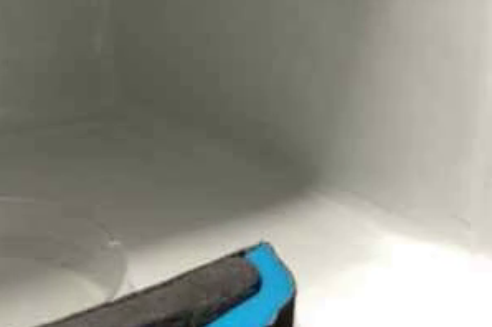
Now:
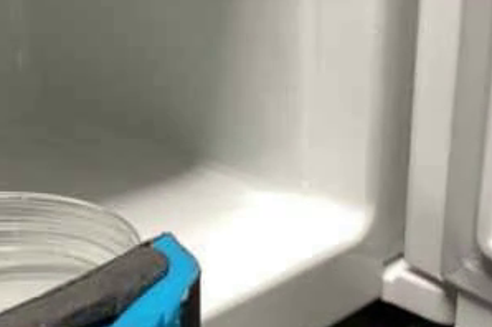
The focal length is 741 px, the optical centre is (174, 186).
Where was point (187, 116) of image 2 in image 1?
[301, 128]
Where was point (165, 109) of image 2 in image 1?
[272, 117]
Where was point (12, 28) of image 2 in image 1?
[89, 9]
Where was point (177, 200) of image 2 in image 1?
[286, 239]
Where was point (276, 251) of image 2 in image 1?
out of view
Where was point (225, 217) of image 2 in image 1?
[355, 270]
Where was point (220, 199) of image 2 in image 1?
[345, 242]
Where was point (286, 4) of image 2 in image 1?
out of view
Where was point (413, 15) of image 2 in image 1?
out of view
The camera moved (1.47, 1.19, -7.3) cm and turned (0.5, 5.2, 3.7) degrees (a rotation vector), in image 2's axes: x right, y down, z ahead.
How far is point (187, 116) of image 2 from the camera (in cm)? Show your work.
Same point in image 1: (301, 128)
Lens distortion: small
Without the rotation = (301, 128) rotated by (-0.5, -5.2, -3.7) degrees = (229, 129)
Disparity in x = 229 − 187 = 42 px
Pixels from centre = 229 − 174 = 55 px
Depth = (focal length × move right − pixels from centre × move ahead) / disparity = (741 × 1.47 − 55 × (-7.3)) / 42 = (1089.27 − (-401.5)) / 42 = 1490.77 / 42 = 35.5 cm
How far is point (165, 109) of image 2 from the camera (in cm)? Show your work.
Same point in image 1: (272, 117)
Lens distortion: small
Without the rotation = (272, 117) rotated by (-0.5, -5.2, -3.7) degrees = (200, 120)
Disparity in x = 200 − 165 = 35 px
Pixels from centre = 200 − 174 = 26 px
Depth = (focal length × move right − pixels from centre × move ahead) / disparity = (741 × 1.47 − 26 × (-7.3)) / 35 = (1089.27 − (-189.8)) / 35 = 1279.07 / 35 = 36.5 cm
